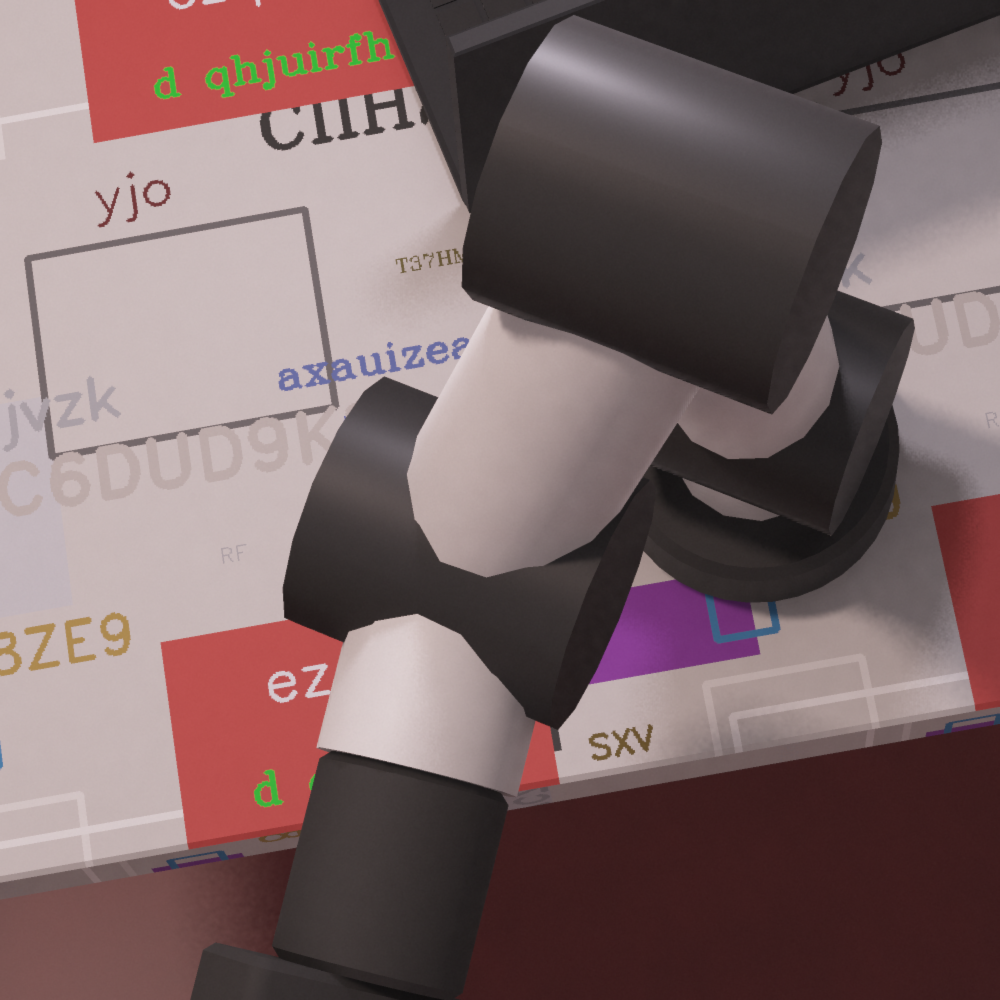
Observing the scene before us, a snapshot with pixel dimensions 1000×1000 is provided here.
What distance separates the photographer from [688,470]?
1167mm

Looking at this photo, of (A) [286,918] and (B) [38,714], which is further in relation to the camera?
(B) [38,714]

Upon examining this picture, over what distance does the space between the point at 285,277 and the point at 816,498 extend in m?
0.271

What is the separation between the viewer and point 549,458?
93.0cm

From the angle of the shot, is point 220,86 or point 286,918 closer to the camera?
point 286,918

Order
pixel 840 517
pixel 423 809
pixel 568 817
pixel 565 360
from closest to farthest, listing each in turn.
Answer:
1. pixel 565 360
2. pixel 423 809
3. pixel 840 517
4. pixel 568 817

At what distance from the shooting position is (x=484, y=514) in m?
0.955

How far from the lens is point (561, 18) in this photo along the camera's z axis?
1127 mm

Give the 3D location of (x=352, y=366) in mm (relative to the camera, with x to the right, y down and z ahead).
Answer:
(-58, -53, 1295)

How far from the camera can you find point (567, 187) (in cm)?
86.0

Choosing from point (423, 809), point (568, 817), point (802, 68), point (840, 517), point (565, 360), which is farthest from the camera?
point (568, 817)

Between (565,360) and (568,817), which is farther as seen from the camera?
(568,817)

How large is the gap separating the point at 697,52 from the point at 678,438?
160mm

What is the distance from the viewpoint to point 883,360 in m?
1.136

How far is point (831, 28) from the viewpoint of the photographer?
4.115 ft

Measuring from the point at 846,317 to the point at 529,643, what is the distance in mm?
235

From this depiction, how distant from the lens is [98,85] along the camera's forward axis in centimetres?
134.3

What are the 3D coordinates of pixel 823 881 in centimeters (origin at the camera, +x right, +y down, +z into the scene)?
(19.4, 22.9, 196.5)

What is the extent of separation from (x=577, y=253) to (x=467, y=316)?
0.436 m

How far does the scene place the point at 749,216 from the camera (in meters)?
0.849

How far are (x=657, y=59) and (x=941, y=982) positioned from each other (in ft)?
3.799

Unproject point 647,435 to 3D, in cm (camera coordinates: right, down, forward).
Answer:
(4.2, -1.8, 92.8)

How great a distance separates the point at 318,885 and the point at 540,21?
323mm
